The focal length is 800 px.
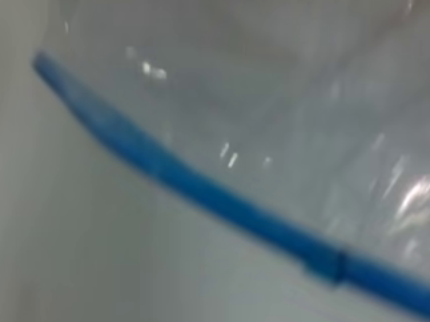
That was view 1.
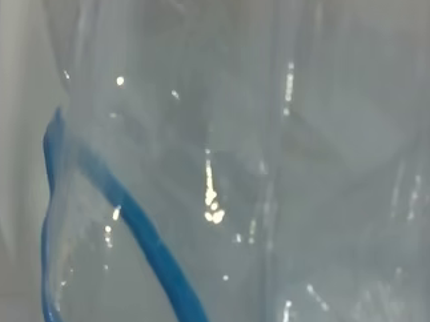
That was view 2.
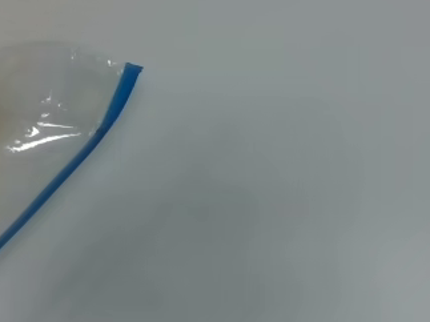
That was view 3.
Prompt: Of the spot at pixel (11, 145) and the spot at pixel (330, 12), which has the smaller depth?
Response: The closer one is the spot at pixel (11, 145).

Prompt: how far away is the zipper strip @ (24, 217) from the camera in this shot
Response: About 48.2 centimetres.

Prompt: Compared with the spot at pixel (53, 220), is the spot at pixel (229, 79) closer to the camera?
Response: no

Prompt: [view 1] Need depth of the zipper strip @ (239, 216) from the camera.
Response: Its depth is about 36.1 centimetres.

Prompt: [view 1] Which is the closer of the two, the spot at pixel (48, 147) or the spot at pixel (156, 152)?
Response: The spot at pixel (156, 152) is the nearer one.

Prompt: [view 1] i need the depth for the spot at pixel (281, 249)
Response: I'd say 33.4 centimetres.

